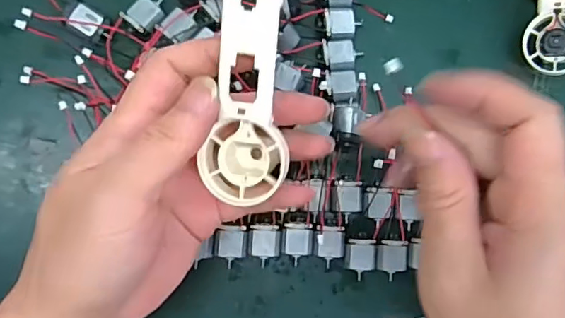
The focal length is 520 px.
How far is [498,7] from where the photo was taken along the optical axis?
34.2 centimetres

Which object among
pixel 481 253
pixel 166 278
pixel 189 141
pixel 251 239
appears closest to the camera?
pixel 481 253

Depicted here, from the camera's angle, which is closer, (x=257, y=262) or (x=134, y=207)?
(x=134, y=207)

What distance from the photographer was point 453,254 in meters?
0.191

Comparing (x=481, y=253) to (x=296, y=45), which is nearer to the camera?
(x=481, y=253)

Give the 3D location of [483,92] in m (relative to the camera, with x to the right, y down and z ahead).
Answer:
(0.074, -0.025, 0.186)

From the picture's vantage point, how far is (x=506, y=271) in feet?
0.594

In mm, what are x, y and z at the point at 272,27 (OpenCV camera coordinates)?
(-4, -55, 226)

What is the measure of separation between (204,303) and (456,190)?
0.632ft

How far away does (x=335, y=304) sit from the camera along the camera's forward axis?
32.9cm

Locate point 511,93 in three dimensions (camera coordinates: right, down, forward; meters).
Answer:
(0.082, -0.024, 0.180)

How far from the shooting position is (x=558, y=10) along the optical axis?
0.316 metres

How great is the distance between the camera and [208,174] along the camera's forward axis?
0.248 metres

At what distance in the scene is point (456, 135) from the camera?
19.7 cm

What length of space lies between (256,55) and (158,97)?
0.149ft

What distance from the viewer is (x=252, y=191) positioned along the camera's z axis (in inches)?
9.89

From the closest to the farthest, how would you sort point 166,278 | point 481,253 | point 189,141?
point 481,253 → point 189,141 → point 166,278

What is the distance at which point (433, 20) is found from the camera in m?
0.345

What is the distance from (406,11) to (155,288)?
0.763 feet

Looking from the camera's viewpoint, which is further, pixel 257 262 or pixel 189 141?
pixel 257 262

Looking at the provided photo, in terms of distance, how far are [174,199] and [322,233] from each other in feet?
0.335

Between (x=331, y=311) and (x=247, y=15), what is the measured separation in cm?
19.3
